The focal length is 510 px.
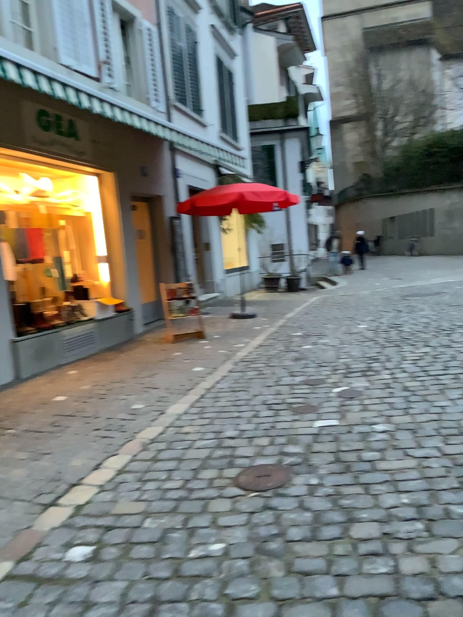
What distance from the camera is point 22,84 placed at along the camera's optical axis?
141 inches

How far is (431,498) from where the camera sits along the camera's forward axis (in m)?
2.33

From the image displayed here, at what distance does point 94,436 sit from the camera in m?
3.59

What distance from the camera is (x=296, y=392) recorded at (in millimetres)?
4160

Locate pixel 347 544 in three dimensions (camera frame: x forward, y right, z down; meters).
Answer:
(2.07, 0.47, 0.98)

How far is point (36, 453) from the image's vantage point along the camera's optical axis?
132 inches

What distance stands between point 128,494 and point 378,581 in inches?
55.7

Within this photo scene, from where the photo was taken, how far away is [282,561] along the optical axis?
202 cm

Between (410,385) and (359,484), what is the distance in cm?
164

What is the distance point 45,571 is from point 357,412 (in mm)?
2194

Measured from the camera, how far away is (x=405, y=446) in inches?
115

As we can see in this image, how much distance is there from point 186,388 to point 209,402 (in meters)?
0.48

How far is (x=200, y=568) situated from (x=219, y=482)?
0.74 metres

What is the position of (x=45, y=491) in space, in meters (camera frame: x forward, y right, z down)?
(2.85, -1.02, 1.06)

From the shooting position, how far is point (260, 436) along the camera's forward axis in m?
3.34

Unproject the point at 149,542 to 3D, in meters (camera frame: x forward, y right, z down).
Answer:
(2.28, -0.36, 1.07)

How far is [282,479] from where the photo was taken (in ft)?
8.87
